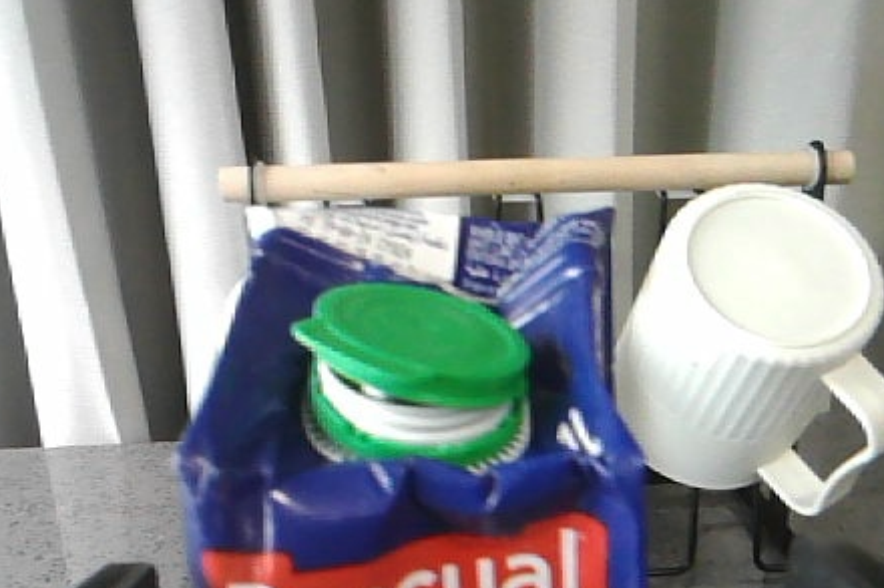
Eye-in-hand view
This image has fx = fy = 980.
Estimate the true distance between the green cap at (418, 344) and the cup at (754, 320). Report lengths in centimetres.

21.5 cm

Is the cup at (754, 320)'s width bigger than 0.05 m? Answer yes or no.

yes

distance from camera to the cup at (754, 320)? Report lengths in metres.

Close to 0.320 m.

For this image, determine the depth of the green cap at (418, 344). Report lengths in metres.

Estimated at 0.128 m.

